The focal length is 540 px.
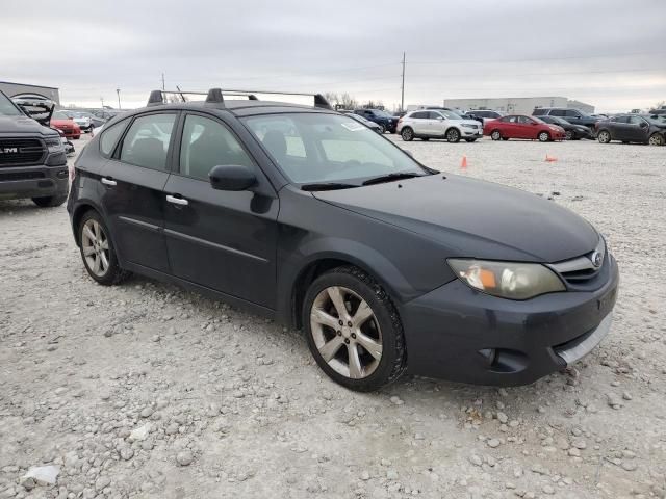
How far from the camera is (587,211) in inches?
319

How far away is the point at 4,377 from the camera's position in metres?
3.29

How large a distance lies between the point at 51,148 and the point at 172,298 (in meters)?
4.84

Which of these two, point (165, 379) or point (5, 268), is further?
point (5, 268)

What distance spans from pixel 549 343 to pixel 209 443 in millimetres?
1731

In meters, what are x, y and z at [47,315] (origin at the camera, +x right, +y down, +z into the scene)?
(-2.22, 0.51, 4.22)

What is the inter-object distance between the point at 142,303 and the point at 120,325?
445 millimetres

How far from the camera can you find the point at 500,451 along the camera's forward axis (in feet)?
8.61

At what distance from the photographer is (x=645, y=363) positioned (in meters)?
3.42

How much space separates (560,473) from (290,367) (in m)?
1.63

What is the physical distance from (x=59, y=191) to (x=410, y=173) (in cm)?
637

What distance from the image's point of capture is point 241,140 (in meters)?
3.53

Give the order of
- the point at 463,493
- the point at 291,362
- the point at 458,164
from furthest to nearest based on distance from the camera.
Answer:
the point at 458,164 > the point at 291,362 > the point at 463,493

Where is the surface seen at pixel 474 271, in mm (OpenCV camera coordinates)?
(683, 108, 2629)

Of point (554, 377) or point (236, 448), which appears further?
point (554, 377)

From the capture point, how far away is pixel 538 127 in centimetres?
2634

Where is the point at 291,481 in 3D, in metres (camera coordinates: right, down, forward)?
(-0.18, 1.04, 2.42)

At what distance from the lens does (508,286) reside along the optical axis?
8.48 feet

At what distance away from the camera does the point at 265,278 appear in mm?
3359

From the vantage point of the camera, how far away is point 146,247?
4.16 m

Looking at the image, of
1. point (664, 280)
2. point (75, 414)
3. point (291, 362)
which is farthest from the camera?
point (664, 280)

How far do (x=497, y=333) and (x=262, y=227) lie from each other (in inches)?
59.6

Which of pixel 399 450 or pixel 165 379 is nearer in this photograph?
pixel 399 450
